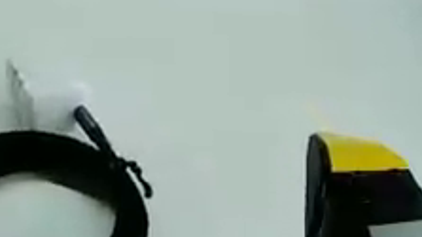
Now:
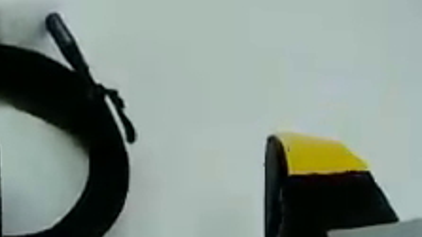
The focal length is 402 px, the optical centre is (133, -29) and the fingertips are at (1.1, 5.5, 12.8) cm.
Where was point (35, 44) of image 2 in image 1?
[64, 130]
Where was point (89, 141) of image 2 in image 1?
[116, 204]
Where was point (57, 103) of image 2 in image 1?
[84, 175]
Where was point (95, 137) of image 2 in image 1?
[120, 201]
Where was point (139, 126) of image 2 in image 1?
[155, 186]
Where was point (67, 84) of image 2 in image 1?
[92, 160]
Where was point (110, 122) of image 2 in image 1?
[131, 186]
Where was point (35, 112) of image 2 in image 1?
[65, 183]
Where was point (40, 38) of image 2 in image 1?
[69, 126]
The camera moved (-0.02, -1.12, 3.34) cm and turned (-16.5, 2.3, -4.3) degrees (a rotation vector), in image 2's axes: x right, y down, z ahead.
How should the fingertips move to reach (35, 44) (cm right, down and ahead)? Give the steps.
Match in image 1: (64, 130)
Lens distortion: too large to triangulate
Depth by eye ~ 17.6 cm
Right of the camera ~ -4.5 cm
Down from the camera ~ 3.3 cm
From the fingertips = (right, down, depth) - fingertips = (-4.5, 3.3, 17.6) - (1.1, 5.5, 12.8) = (-5.6, -2.2, 4.8) cm
Would closing now pinch that exact spot? no
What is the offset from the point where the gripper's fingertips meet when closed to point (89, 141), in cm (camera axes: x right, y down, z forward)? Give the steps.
Match in image 1: (116, 204)
Lens distortion: too large to triangulate
Depth by eye ~ 13.9 cm
Right of the camera ~ -1.6 cm
Down from the camera ~ 6.3 cm
From the fingertips = (right, down, depth) - fingertips = (-1.6, 6.3, 13.9) - (1.1, 5.5, 12.8) = (-2.7, 0.8, 1.1) cm
Would closing now pinch that exact spot? maybe
